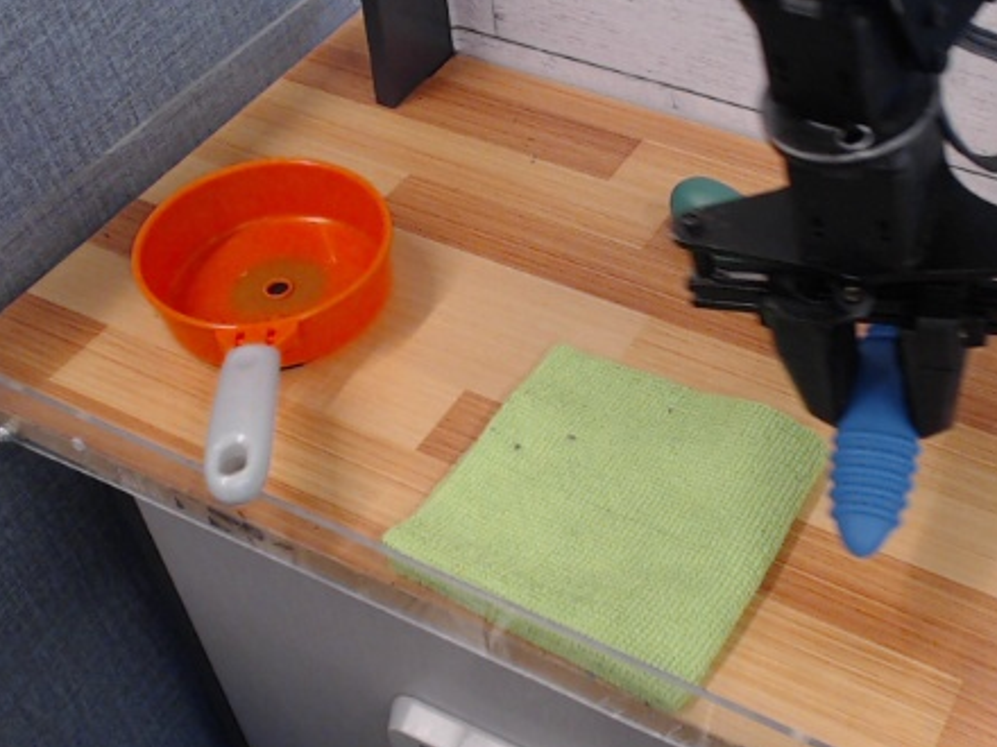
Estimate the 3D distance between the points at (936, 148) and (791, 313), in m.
0.055
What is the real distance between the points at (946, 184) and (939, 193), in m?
0.004
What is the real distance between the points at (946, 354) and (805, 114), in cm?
7.8
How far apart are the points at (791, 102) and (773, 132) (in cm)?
0.8
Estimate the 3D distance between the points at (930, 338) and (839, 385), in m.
0.046
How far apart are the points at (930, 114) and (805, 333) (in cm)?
7.6
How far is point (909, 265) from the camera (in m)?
0.334
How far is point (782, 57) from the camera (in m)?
0.299
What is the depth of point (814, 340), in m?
0.361
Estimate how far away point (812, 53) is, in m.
0.293
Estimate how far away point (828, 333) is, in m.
0.369
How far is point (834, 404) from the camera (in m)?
0.384
